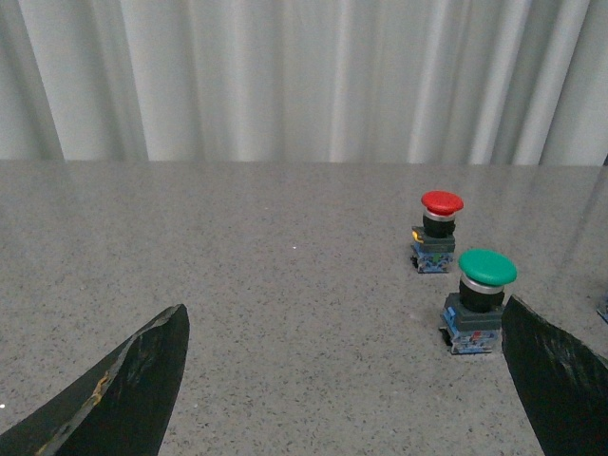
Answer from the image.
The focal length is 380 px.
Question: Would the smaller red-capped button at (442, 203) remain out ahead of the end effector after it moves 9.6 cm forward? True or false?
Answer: true

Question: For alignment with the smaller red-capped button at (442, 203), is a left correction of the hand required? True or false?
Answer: false

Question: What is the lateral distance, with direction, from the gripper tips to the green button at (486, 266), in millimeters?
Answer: The horizontal offset in the image from the tool tip to the green button at (486, 266) is 116 mm to the right.

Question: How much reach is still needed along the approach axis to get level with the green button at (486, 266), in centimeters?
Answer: Measured along the approach axis, the fingertips are short of the green button at (486, 266) by 13.4 cm.

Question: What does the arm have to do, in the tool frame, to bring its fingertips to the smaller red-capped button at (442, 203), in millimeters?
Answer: The hand-frame displacement from the fingertips to the smaller red-capped button at (442, 203) is 117 mm to the right, 82 mm down and 234 mm forward.

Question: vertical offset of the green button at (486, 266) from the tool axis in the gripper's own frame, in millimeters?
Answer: The up/down offset of the green button at (486, 266) from the tool axis, in the tool frame, is 83 mm down.

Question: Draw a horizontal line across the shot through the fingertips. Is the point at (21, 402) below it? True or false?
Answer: True.

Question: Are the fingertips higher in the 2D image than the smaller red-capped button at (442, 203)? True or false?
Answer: False.

